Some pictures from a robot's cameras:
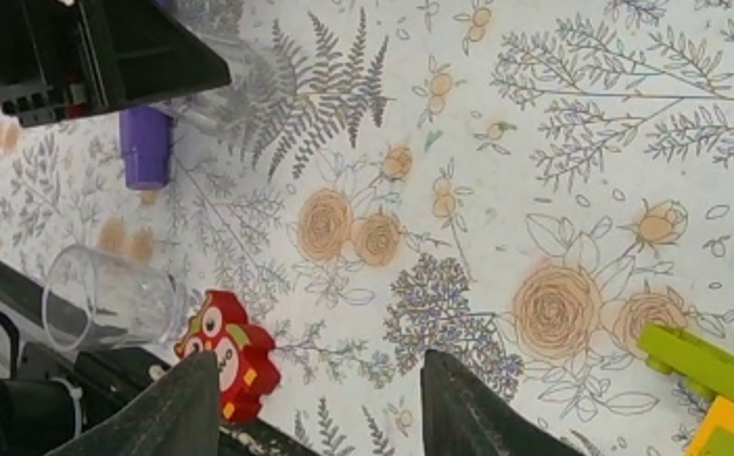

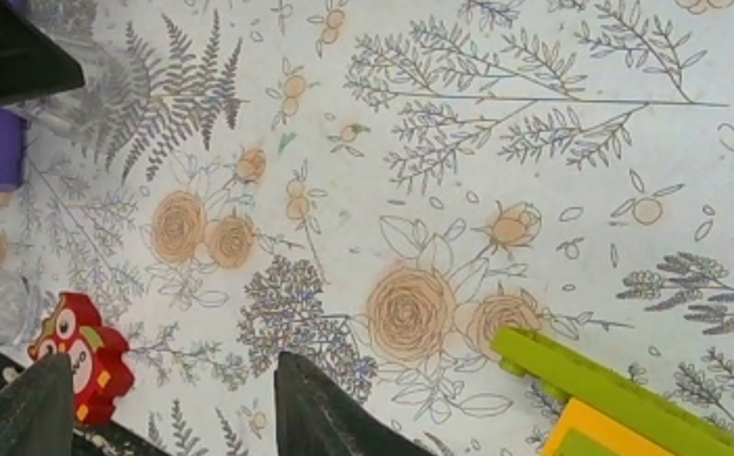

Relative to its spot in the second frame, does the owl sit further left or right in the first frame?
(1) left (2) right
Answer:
2
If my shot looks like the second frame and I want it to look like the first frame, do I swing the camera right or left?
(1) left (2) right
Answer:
1
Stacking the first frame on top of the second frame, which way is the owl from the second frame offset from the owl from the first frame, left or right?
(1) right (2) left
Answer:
2
